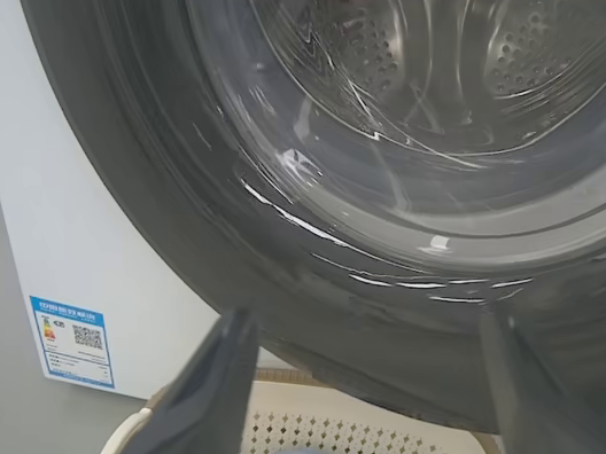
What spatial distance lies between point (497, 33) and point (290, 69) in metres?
0.14

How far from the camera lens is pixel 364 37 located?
37.3 centimetres

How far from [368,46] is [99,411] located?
0.45m

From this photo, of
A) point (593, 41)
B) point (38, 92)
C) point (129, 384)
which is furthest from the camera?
point (129, 384)

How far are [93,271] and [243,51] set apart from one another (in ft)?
0.76

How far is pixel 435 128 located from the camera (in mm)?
394

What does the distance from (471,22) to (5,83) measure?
1.010 feet

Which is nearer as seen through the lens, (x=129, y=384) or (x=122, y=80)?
(x=122, y=80)

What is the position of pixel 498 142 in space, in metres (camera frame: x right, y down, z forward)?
(0.135, -0.058, 0.381)

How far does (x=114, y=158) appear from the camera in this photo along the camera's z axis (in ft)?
1.25

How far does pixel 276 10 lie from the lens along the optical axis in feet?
1.20

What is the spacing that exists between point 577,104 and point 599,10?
5.9 cm

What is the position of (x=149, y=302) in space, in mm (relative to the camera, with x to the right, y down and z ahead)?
(-125, 63, 499)

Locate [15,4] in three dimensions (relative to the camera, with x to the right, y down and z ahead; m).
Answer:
(-0.173, -0.136, 0.369)

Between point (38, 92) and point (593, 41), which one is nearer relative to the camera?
point (593, 41)

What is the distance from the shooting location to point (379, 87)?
1.278 feet

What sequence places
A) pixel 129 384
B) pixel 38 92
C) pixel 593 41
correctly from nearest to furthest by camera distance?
pixel 593 41 → pixel 38 92 → pixel 129 384

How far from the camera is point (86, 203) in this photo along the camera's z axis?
0.45 m

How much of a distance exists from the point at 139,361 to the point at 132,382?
37 millimetres

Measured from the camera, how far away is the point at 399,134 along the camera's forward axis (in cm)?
40.1

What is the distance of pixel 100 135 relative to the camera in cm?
37.6

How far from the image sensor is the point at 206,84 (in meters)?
0.37
